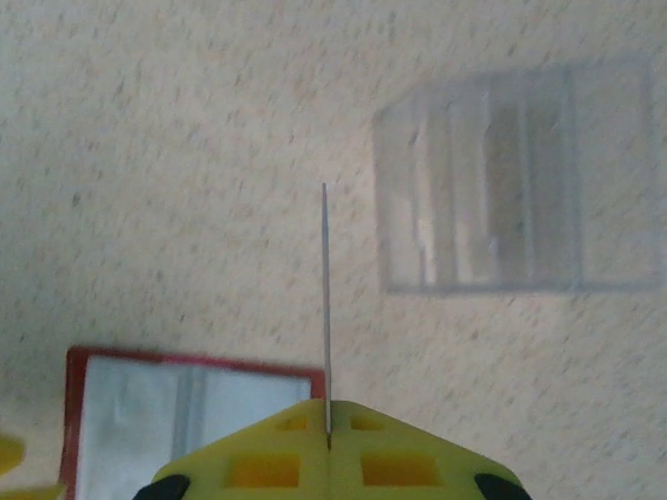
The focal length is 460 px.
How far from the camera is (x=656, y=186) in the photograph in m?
0.261

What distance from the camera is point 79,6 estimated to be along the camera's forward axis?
28.4cm

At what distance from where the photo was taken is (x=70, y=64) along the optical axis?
28.4cm

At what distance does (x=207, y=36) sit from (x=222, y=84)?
0.032 m

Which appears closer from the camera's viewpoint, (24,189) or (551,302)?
(551,302)

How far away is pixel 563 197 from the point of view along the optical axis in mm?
264

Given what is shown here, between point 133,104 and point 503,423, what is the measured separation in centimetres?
29.0

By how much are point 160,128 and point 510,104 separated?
208mm

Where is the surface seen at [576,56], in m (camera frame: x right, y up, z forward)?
(0.139, 0.111, 0.265)

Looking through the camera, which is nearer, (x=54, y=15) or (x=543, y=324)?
(x=543, y=324)

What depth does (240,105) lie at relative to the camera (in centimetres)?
27.7

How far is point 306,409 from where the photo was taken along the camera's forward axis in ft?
0.278

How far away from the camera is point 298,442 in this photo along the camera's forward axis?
73 millimetres

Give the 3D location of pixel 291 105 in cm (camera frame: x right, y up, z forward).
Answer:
(-2.5, 8.6, 27.5)

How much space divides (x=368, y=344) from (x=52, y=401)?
0.198 meters

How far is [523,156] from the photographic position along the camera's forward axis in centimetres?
26.6

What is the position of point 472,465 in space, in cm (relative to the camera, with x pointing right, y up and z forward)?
(2.0, -3.1, 6.6)

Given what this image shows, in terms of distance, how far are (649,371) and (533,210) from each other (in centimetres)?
11.0

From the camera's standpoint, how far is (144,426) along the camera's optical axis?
0.869 feet

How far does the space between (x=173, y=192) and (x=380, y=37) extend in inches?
6.05
